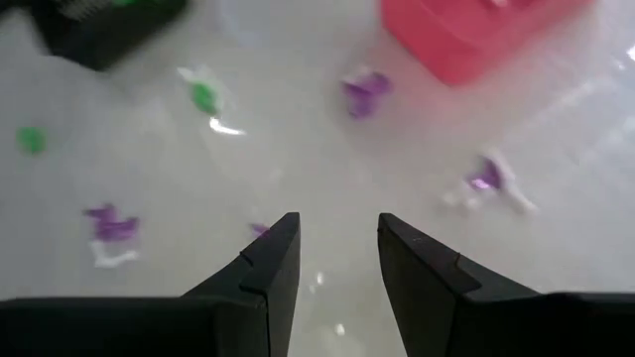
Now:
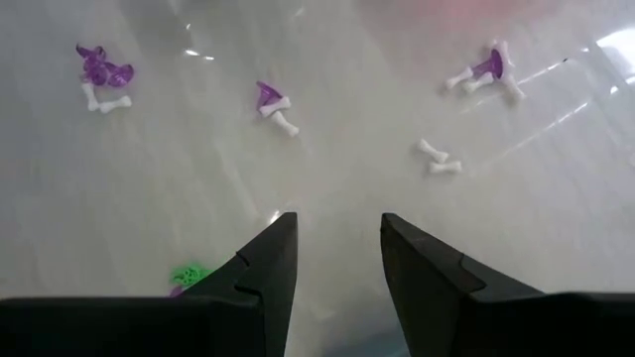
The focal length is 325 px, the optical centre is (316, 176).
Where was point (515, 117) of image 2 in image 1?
[527, 231]
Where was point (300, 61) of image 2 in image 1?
[290, 196]
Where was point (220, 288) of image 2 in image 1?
on the gripper
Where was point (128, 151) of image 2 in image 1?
hidden
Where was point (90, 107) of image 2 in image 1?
[97, 264]
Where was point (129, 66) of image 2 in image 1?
[134, 219]
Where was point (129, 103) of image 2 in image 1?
[134, 256]
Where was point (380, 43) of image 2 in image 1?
[368, 167]
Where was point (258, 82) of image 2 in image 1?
[251, 224]
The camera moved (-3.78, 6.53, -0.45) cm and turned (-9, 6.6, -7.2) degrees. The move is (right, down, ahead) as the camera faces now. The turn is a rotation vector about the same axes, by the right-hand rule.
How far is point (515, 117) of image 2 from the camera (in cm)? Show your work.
Match in image 1: (527, 231)
Lens distortion: small
Without the rotation = (527, 231) rotated by (9, -6.6, 7.2) degrees = (469, 199)
Parallax in y = 199 - 117 = 82 px
Pixels from centre = 199 - 176 = 23 px
Depth = (focal length · move down - pixels from centre · move ahead) / parallax = (325 · 6.53 - 23 · (-0.45)) / 82 = (2122.25 - (-10.35)) / 82 = 2132.6 / 82 = 26.0 cm
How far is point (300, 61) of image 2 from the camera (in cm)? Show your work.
Match in image 1: (290, 196)
Lens distortion: small
Without the rotation = (290, 196) rotated by (9, -6.6, 7.2) degrees = (253, 139)
Parallax in y = 139 - 61 = 78 px
Pixels from centre = 139 - 176 = -37 px
Depth = (focal length · move down - pixels from centre · move ahead) / parallax = (325 · 6.53 - (-37) · (-0.45)) / 78 = (2122.25 - 16.65) / 78 = 2105.6 / 78 = 27.0 cm
